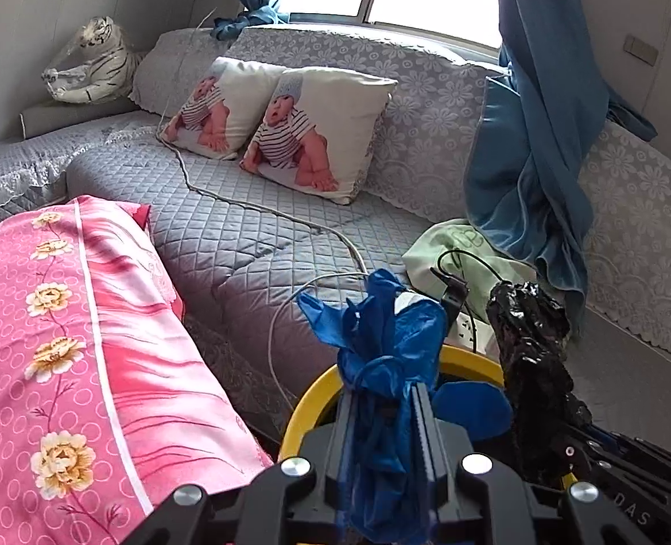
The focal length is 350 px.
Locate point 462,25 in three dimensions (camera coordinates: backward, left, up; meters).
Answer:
(-1.174, -0.492, 1.087)

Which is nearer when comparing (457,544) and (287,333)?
(457,544)

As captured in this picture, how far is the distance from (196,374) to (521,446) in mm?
253

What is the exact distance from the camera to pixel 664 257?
1.932 feet

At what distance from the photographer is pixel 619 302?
0.673 m

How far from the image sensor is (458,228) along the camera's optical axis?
66.4 cm

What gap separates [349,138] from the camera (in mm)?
869

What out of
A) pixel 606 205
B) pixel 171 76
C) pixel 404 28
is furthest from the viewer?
pixel 171 76

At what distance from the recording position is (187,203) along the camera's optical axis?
719 millimetres

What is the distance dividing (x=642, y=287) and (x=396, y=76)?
900 millimetres

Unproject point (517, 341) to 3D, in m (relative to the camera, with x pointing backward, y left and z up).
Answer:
(-0.162, -0.093, -0.034)

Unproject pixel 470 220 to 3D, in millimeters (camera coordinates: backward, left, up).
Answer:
(-709, -283, 115)

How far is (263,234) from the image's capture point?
0.662 meters

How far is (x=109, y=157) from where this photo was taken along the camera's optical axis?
0.923 meters

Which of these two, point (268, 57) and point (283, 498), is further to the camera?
point (268, 57)

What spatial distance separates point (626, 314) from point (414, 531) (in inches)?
35.95

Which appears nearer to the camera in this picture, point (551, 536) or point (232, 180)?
point (551, 536)

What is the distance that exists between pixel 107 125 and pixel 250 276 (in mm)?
1357

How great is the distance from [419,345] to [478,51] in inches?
57.78

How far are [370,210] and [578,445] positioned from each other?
80.5 cm

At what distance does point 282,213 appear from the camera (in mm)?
752

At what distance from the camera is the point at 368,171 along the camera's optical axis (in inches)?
38.87

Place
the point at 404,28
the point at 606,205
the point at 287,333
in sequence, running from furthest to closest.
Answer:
1. the point at 404,28
2. the point at 606,205
3. the point at 287,333
